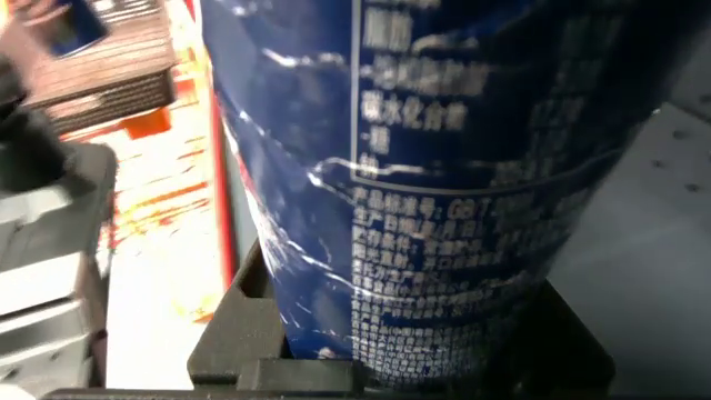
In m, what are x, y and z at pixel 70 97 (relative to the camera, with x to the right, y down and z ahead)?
(-0.448, -0.157, 0.575)

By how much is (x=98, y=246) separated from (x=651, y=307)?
486 mm

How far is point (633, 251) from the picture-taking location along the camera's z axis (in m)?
0.220

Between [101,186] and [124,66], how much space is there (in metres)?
0.258

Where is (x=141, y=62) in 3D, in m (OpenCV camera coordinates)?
(-0.350, -0.220, 0.600)

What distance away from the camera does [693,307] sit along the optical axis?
195 mm

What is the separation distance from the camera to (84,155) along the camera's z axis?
475mm

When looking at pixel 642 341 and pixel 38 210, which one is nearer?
pixel 642 341

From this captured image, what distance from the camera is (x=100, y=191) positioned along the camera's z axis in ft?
1.454

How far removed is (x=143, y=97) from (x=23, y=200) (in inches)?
10.35

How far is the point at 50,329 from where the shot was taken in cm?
33.6

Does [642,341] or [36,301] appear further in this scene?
[36,301]

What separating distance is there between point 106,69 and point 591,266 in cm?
71.2

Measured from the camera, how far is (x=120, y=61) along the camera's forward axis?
0.607 meters

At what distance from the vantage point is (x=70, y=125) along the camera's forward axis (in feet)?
1.984

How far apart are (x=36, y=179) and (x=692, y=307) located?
0.600m

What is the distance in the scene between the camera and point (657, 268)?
21.1 centimetres

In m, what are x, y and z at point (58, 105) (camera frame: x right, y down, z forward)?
(-0.468, -0.145, 0.576)

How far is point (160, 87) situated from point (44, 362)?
1.452ft

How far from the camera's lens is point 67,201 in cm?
42.7
